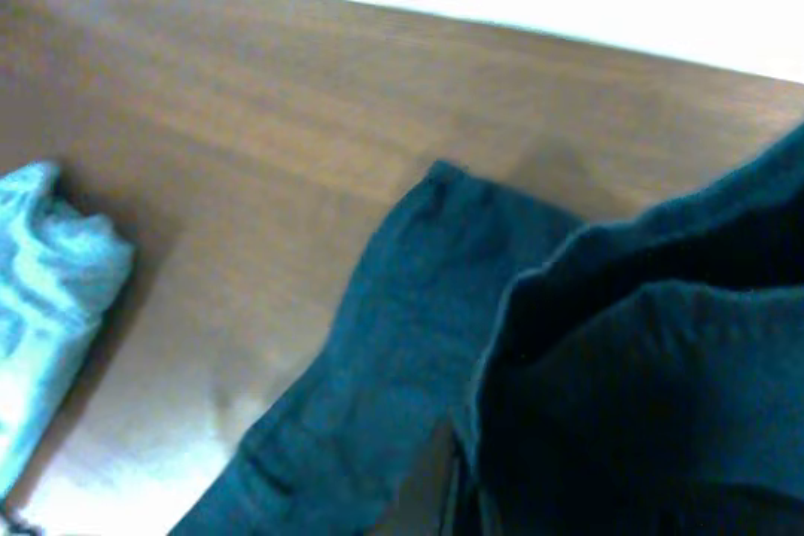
What left-right shift would put the TCP in line with the cloth at 61,253?

Left: 302 millimetres.

how much further forward from the fingertips to the cloth at 61,253

253 millimetres.

